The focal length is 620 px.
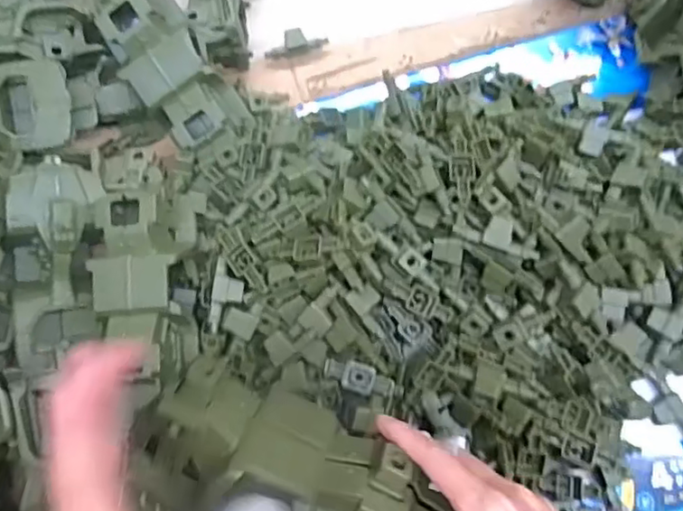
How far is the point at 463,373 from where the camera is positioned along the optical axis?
490mm

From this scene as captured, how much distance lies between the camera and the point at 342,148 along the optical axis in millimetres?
540

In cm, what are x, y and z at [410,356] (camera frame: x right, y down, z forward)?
(5.5, 8.2, 51.5)

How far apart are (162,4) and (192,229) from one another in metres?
0.222

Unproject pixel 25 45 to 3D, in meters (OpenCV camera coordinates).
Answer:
(-0.293, -0.195, 0.543)

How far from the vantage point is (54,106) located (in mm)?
520

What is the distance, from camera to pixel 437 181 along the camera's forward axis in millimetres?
515

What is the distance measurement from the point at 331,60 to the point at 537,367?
0.372 metres

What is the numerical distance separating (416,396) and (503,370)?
0.070 metres

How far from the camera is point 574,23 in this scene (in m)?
0.671

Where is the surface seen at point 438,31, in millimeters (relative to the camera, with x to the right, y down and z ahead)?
(103, -241, 661)

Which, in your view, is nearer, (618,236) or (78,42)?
(618,236)

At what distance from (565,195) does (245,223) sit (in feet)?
0.875

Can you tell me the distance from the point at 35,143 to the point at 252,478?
0.370 meters

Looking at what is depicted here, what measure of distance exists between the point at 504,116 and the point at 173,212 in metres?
0.306

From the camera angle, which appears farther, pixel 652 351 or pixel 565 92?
pixel 565 92

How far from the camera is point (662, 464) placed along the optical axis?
1.742ft

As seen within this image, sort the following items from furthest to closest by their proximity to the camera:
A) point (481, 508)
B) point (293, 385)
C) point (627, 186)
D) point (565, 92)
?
point (565, 92) → point (627, 186) → point (293, 385) → point (481, 508)

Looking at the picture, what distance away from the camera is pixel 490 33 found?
0.662 m

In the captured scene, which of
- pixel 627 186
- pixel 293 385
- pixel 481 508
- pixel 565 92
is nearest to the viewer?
pixel 481 508

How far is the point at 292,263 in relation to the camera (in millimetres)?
508

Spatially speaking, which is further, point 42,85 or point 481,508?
point 42,85

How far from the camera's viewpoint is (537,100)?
61.6 cm
